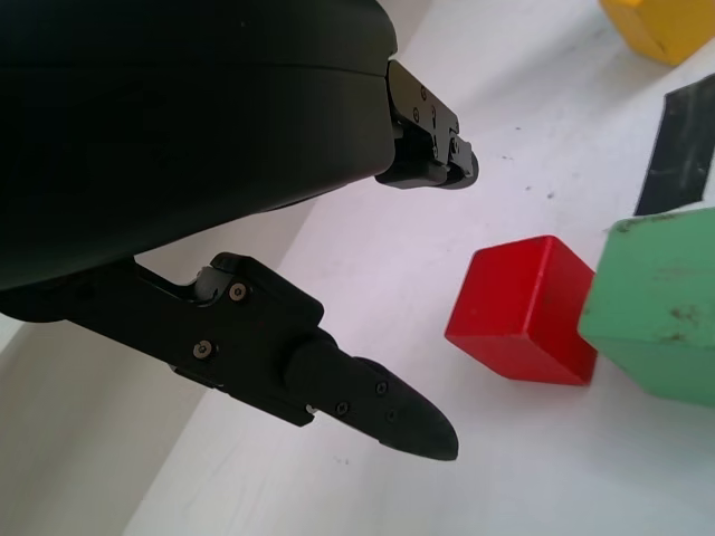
Please report the distance between the lens and the spot at pixel [688, 103].
[A] 332 mm [B] 221 mm [C] 499 mm [D] 147 mm
B

the depth at the spot at pixel [676, 163]?
[A] 209 mm [B] 98 mm [C] 46 mm [D] 22 mm
A

How far is the spot at pixel [676, 163] located from the spot at pixel [688, 103]?
[A] 39 mm [B] 19 mm [C] 77 mm [D] 10 mm
A

